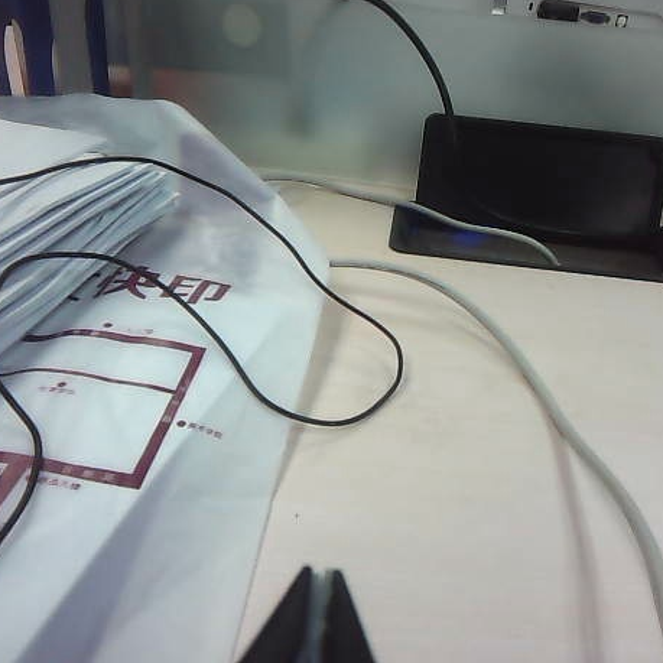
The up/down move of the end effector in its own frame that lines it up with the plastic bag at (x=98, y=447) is 4.3 in down.
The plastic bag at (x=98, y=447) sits 8.9 in from the gripper's fingertips.
